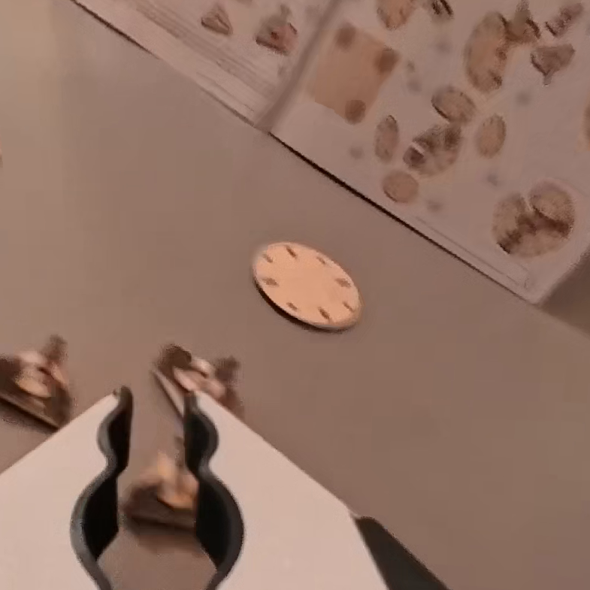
the point at (x=50, y=549) depth: 75 mm
distance the point at (x=212, y=489) to the point at (x=50, y=549): 31 mm
the point at (x=210, y=4) z-depth: 400 mm
farther one between the point at (x=488, y=288) and the point at (x=212, y=489): the point at (x=488, y=288)
measured depth of the point at (x=507, y=152): 373 mm
